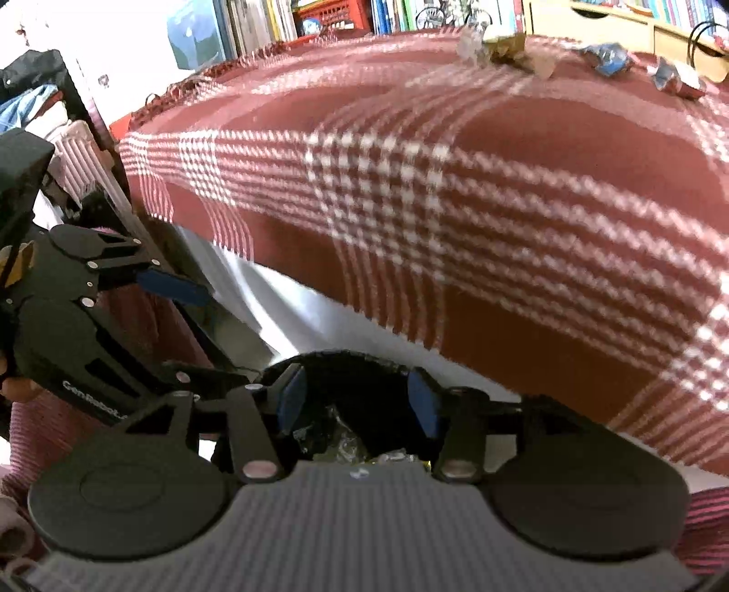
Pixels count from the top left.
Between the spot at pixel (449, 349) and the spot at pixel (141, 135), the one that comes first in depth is the spot at pixel (449, 349).
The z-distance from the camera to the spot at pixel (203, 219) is 14.4 in.
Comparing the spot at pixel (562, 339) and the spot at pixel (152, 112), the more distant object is the spot at pixel (152, 112).
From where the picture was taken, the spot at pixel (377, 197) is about 6.4 in away.
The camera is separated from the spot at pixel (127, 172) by 17.3 in.
